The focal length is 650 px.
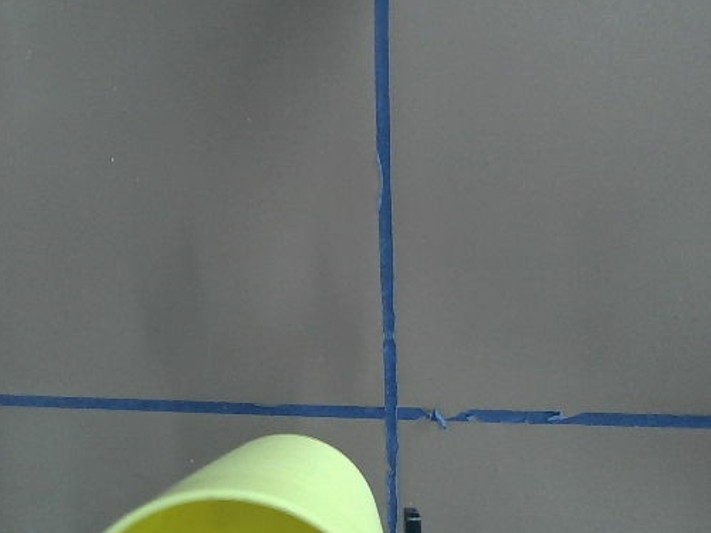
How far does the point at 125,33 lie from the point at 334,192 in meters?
0.203

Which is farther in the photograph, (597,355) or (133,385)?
(133,385)

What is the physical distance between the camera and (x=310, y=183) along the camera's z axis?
1.614 ft

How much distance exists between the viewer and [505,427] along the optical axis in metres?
0.493

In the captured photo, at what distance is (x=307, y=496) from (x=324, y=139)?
33.4 cm

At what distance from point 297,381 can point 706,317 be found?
0.980ft

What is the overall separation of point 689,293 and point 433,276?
6.95 inches

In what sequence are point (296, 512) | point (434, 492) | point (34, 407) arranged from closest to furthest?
point (296, 512) → point (434, 492) → point (34, 407)

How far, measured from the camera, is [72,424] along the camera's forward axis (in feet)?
1.790

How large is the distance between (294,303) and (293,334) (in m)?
0.025

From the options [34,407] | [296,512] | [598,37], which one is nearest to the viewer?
[296,512]

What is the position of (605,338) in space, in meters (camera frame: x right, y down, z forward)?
(0.179, 0.052, 0.475)

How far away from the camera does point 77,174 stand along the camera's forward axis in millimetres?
518

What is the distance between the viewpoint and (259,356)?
1.687ft

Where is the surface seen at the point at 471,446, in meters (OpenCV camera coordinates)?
(0.088, 0.137, 0.498)

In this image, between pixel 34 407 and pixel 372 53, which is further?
pixel 34 407

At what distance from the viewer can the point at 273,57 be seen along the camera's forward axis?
0.484 meters

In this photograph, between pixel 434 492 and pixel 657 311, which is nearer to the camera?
pixel 657 311

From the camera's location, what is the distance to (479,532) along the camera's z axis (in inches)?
19.89

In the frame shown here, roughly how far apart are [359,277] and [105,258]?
8.20 inches

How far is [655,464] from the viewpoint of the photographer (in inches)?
18.90

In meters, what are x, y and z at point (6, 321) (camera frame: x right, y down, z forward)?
(-0.296, 0.047, 0.543)

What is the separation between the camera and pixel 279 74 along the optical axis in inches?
19.11
